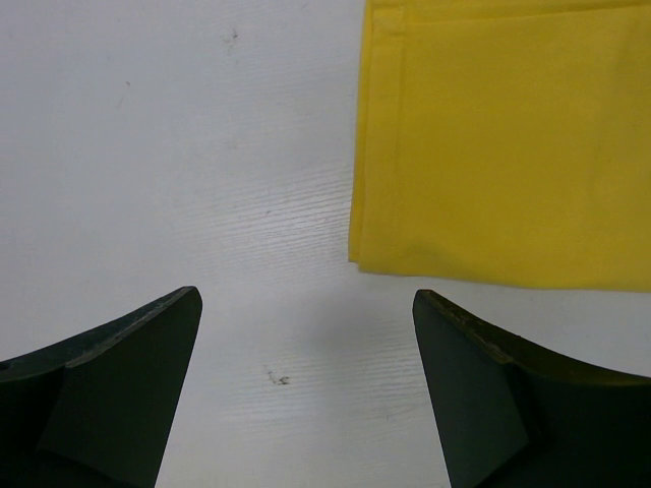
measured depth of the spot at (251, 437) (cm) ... 31
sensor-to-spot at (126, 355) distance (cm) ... 10
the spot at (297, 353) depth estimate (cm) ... 30
